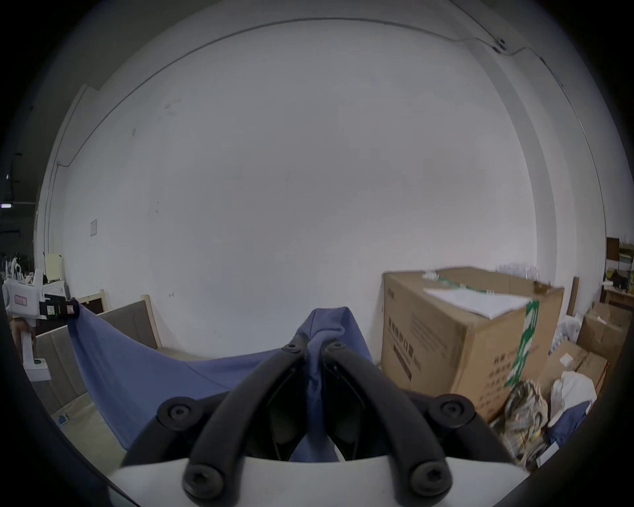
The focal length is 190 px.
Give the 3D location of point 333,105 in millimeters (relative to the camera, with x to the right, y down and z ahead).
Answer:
(87, -819, 818)

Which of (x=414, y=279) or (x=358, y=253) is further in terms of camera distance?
(x=358, y=253)

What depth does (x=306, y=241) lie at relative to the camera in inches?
34.72

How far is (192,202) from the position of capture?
886 millimetres

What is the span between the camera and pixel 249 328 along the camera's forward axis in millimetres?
924

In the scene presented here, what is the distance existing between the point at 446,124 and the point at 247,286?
4.940 ft

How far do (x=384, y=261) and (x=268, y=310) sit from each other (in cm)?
62.9

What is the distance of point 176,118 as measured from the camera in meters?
0.845

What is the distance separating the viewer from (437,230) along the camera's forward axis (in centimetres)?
85.3

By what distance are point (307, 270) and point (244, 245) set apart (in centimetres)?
34.0

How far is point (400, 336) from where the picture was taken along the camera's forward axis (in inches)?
22.48

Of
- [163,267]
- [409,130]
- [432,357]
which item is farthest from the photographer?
[163,267]

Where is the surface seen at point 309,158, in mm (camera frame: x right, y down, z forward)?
(-36, -471, 850)

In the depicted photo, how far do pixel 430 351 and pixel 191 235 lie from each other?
1170 mm

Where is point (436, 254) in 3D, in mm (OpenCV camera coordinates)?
(626, 4, 863)

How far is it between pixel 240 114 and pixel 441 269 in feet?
4.656

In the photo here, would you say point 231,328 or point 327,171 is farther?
point 231,328

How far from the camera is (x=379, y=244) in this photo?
870 millimetres

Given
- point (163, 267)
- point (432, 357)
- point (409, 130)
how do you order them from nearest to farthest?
point (432, 357) → point (409, 130) → point (163, 267)

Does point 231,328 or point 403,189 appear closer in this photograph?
point 403,189

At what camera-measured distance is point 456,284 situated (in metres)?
0.531

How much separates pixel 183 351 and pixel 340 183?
1440 millimetres

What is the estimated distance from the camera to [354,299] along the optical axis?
89.5 cm
